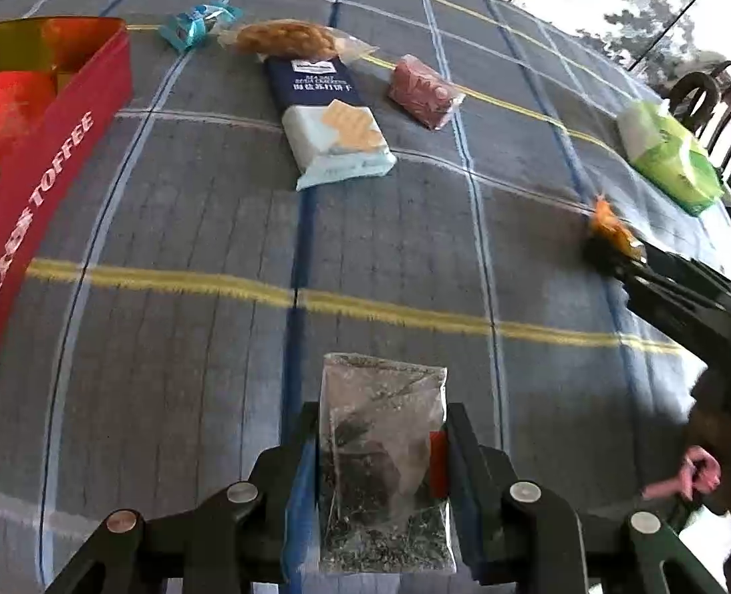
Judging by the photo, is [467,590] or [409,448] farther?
[467,590]

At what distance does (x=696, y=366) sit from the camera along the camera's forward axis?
0.261 metres

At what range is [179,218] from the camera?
18.5cm

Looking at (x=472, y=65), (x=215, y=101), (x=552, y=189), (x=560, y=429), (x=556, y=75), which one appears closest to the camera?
(x=560, y=429)

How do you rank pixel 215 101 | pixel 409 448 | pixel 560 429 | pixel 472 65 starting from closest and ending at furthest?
pixel 409 448 < pixel 560 429 < pixel 215 101 < pixel 472 65

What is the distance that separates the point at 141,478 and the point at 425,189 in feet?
0.703

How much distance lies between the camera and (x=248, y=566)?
0.060 m

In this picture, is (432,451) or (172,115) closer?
(432,451)

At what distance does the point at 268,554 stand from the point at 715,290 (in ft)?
0.996

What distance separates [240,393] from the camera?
6.23 inches

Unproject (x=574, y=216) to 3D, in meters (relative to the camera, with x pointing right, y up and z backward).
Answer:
(0.160, 0.063, -0.283)

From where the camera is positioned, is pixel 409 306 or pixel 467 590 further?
pixel 409 306

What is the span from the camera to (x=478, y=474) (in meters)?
0.080

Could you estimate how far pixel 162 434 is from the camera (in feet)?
0.464

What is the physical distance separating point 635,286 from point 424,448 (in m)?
0.171

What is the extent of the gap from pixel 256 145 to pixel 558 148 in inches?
10.18

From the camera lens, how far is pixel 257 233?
19.4 centimetres

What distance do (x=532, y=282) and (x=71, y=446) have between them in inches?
10.08

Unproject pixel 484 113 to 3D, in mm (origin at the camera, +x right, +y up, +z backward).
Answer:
(96, 152, -306)

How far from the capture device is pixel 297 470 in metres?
0.084

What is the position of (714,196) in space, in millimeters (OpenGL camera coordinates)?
(420, 127, -354)

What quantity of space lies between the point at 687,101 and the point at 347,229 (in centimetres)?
155.4

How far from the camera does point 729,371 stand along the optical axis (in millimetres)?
153
